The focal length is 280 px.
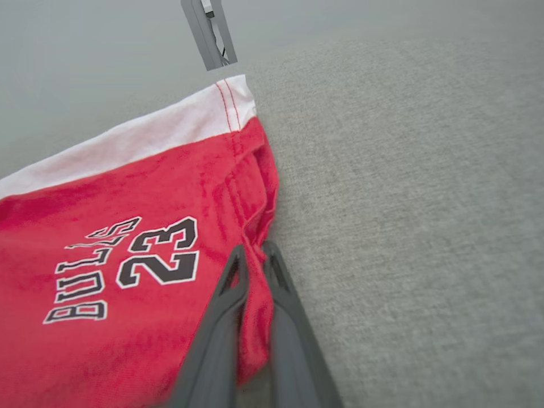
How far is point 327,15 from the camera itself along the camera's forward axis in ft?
1.836

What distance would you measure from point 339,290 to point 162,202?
0.089 metres

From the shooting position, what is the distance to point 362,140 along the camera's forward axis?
14.4cm

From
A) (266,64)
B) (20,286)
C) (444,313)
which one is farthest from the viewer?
(266,64)

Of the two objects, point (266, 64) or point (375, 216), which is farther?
point (266, 64)

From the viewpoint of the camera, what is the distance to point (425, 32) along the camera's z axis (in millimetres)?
231

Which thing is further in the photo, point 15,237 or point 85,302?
point 15,237

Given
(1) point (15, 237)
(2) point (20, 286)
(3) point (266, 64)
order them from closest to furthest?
(2) point (20, 286) < (1) point (15, 237) < (3) point (266, 64)

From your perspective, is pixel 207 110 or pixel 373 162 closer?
pixel 373 162

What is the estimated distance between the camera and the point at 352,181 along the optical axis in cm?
12.5

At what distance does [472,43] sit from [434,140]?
0.118 meters

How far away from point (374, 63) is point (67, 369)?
0.239 meters

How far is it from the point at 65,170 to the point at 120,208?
5.2 cm

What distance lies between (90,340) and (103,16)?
0.624 m

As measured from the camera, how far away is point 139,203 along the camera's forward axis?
0.133 metres

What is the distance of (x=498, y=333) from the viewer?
0.077 metres

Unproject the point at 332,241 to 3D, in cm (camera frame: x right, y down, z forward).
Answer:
(2.2, 1.4, 10.6)

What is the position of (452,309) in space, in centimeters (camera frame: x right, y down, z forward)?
(5.3, 3.1, 8.3)

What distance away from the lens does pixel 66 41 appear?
1.705 feet

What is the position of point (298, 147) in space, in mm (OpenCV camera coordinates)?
(13, -29, 150)

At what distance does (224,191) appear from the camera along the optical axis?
12.3 cm

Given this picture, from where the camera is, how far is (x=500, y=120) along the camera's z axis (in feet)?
0.444

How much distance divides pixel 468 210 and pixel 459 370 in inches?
2.22
